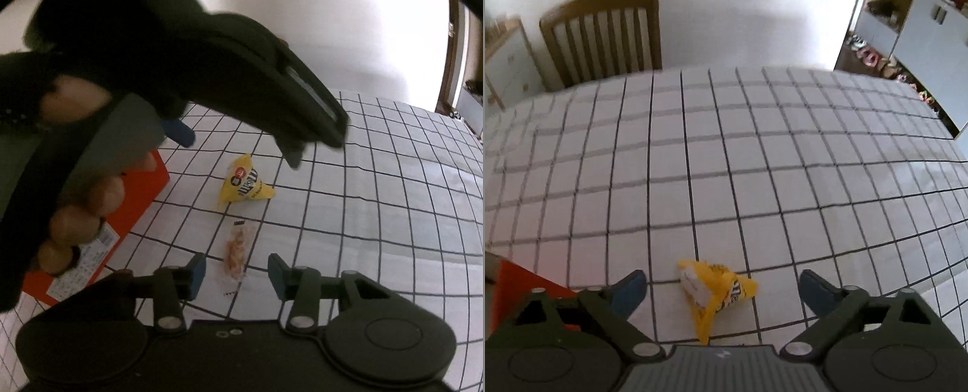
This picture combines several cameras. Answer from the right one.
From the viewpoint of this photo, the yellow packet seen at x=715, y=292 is 144 mm away.
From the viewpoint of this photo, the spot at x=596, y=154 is 239 mm away.
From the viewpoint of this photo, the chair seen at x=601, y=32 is 683 mm away.
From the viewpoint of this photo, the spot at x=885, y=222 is 217 mm away.
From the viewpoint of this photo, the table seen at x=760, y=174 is 235 mm away.
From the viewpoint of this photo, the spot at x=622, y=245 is 193 mm away.
